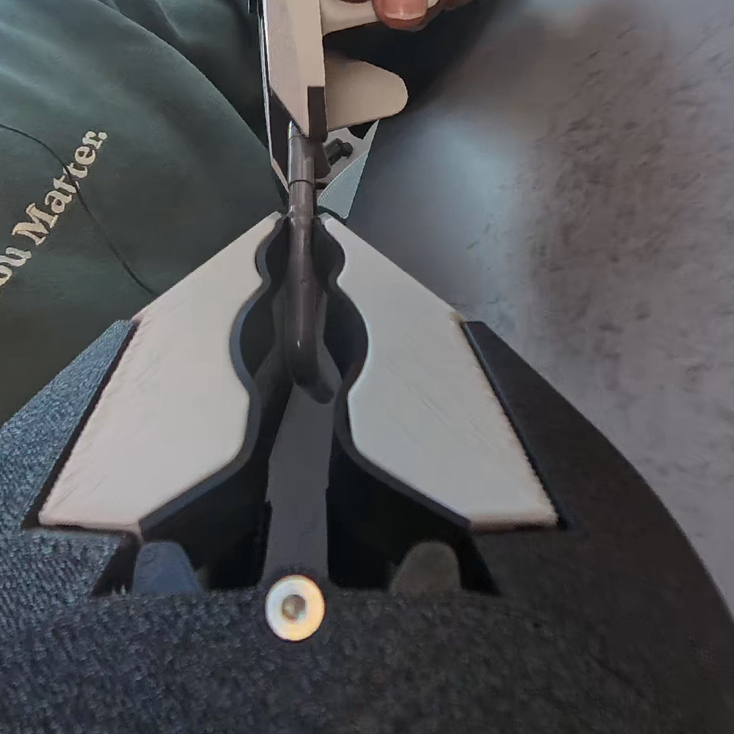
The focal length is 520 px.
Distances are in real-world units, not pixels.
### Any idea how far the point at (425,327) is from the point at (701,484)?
6.6 cm.

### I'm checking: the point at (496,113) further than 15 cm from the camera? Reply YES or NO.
YES.

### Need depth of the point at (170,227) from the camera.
26.6 cm.

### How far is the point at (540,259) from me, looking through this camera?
17.7 cm.

